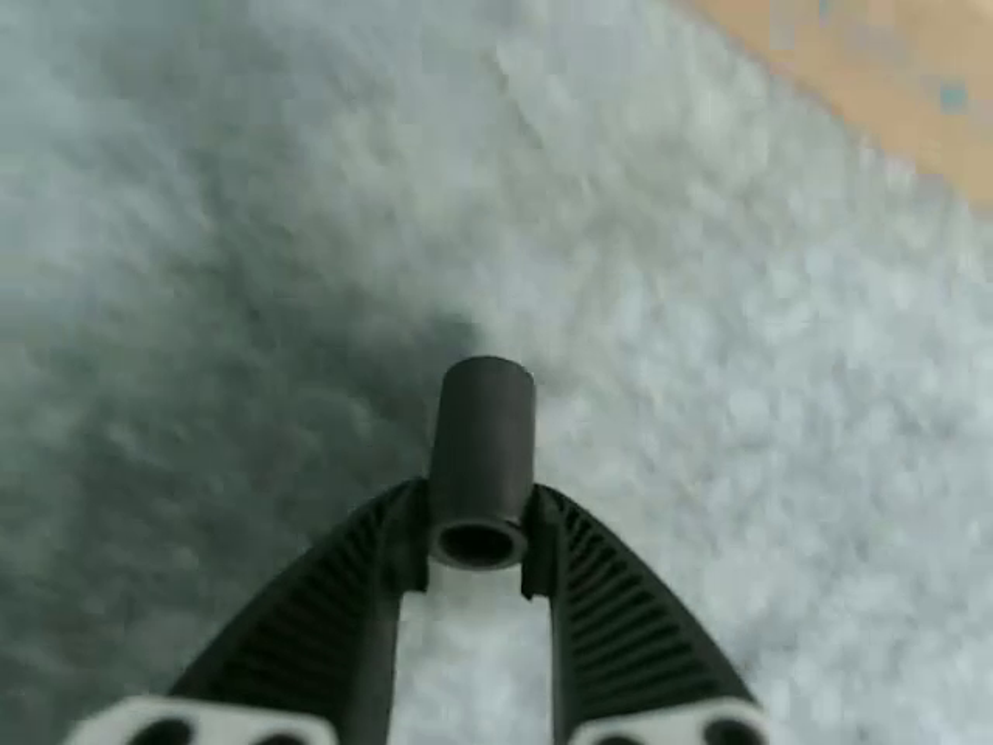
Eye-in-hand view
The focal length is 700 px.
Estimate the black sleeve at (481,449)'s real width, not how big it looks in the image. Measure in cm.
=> 1.8 cm.
